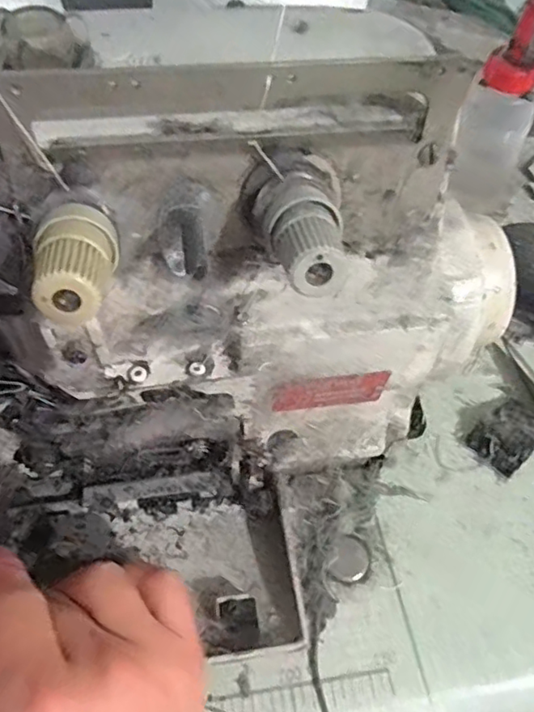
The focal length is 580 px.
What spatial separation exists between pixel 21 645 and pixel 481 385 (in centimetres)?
29.1

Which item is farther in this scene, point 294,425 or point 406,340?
point 294,425

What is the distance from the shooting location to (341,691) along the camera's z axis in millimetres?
282

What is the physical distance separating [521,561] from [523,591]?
0.050 ft

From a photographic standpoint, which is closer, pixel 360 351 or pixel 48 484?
pixel 360 351

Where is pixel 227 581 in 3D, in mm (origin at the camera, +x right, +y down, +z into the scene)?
(-19, 110, 282)

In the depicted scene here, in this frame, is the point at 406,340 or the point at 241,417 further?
the point at 241,417

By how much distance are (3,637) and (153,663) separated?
50 millimetres

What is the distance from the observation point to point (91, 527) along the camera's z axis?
30.1cm

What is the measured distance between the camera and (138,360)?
0.809 ft

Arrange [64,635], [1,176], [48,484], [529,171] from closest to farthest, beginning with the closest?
[1,176]
[64,635]
[48,484]
[529,171]

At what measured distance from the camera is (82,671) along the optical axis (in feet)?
0.60

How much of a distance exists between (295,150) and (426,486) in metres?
0.23

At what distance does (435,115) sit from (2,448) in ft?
0.86

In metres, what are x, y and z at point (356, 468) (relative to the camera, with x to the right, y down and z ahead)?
(0.052, 0.066, 0.336)

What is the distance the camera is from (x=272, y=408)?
28.7cm

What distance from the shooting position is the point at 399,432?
0.33 metres

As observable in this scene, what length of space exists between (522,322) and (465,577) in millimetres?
175

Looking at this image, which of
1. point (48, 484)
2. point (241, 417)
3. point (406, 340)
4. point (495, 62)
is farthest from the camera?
point (495, 62)

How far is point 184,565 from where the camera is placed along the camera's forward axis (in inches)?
11.38

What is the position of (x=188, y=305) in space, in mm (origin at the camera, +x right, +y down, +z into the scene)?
(-29, -19, 217)

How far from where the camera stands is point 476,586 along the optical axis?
309mm

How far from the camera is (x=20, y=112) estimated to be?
159mm
